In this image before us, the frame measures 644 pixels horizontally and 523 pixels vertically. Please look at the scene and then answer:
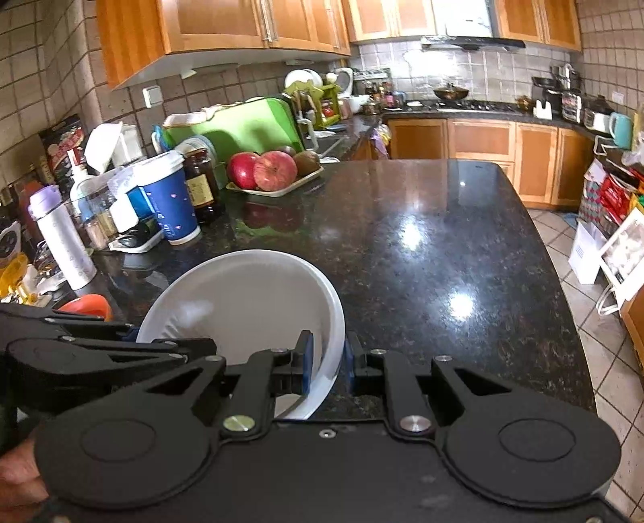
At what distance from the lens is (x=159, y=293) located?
376 mm

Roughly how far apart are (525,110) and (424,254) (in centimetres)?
289.9

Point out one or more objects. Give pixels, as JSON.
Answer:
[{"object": "white bottle", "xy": [64, 241]}]

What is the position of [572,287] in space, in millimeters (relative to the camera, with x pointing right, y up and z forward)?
(1638, -155, 1536)

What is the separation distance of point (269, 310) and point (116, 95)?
3.937ft

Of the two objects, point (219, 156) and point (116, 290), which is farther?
point (219, 156)

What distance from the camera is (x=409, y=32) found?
6.709 feet

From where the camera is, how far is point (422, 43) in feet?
6.913

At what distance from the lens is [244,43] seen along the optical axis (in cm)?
96.1

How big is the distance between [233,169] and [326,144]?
3.623 feet

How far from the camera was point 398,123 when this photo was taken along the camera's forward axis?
2.384m

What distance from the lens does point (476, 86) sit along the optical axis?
7.892ft

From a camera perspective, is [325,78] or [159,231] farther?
[325,78]

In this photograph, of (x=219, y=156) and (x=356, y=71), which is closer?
(x=219, y=156)

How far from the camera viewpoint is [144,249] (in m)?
0.475

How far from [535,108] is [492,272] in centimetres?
274.6

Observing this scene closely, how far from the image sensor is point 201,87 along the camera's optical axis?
4.032ft

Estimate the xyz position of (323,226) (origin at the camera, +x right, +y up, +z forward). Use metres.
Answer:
(-0.009, 0.058, 0.449)
